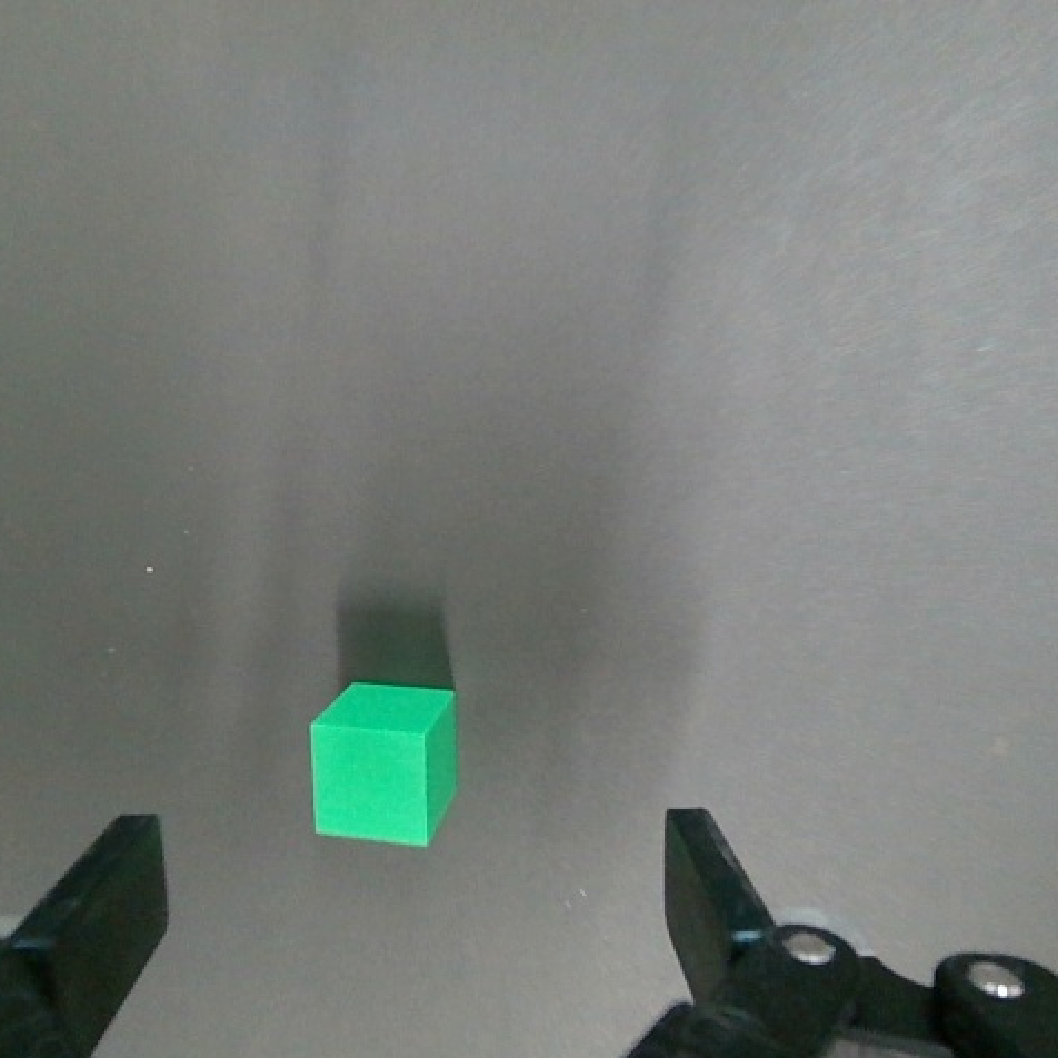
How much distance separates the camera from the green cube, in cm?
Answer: 24.5
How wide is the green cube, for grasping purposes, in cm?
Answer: 4.4
